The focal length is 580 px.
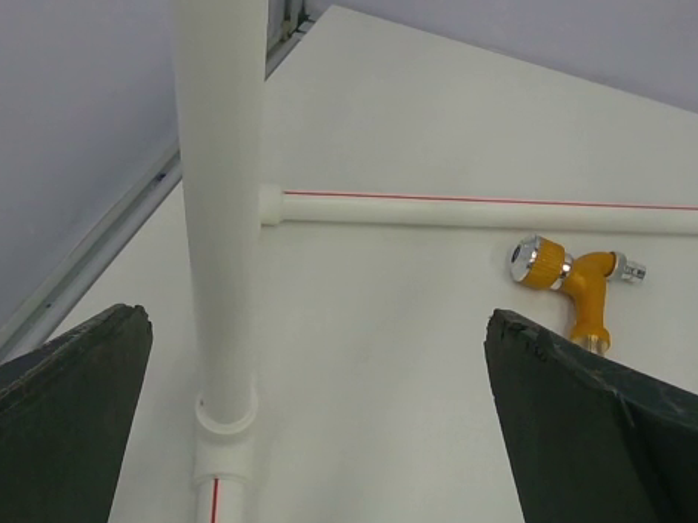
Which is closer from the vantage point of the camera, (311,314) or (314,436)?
(314,436)

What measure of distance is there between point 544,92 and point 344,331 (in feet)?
1.28

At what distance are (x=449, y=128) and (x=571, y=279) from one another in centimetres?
20.7

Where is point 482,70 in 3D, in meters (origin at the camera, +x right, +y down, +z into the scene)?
(0.148, -0.212, 0.647)

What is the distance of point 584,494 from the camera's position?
96 millimetres

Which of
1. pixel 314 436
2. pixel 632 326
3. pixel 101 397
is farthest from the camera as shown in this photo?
pixel 632 326

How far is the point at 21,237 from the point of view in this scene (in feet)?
1.36

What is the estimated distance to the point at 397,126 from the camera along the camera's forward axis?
0.56 meters

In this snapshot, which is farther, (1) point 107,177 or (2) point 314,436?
(1) point 107,177

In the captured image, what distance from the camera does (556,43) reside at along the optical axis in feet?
2.15

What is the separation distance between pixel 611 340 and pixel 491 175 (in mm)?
180

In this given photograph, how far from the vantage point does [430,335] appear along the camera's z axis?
414 millimetres

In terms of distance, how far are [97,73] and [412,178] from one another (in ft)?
0.89

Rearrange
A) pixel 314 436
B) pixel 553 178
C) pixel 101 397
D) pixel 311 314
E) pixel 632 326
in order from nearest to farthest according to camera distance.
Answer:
1. pixel 101 397
2. pixel 314 436
3. pixel 311 314
4. pixel 632 326
5. pixel 553 178

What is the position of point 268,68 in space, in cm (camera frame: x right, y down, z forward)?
(-8.6, -20.7, 61.8)

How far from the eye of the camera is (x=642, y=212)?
19.87 inches

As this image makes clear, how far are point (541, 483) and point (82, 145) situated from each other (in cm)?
43.0

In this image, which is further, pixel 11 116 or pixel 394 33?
pixel 394 33

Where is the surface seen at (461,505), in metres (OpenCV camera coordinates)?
(0.065, 0.142, 0.342)

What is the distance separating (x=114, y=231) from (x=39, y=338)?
0.357 feet

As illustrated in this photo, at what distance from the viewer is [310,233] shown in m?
0.46

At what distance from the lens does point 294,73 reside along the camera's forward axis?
597 millimetres

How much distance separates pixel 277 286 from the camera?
1.388 ft
